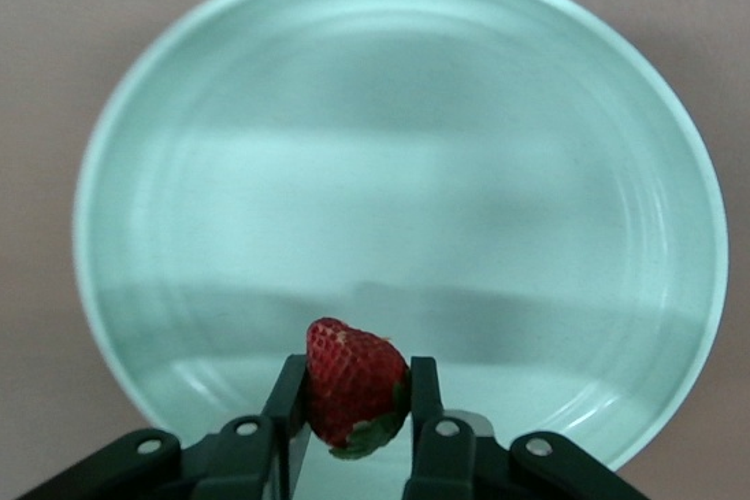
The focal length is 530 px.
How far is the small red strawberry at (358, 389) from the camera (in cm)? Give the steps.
True span ~ 3.4 cm
Opposite edges: (358, 329), (358, 458)
Span in pixels = 458 - 329 = 129 px
Distance from the camera = focal length * true span / span in pixels = 530 * 3.4 / 129 = 14.0 cm
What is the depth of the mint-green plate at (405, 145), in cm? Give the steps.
True span ~ 18.4 cm
Opposite edges: (80, 186), (724, 221)
Span in pixels = sqrt((724 - 80)**2 + (221 - 186)**2) = 645 px
Distance from the camera = focal length * true span / span in pixels = 530 * 18.4 / 645 = 15.1 cm
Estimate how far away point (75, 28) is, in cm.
16.6
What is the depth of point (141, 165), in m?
0.162
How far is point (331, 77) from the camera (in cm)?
15.9
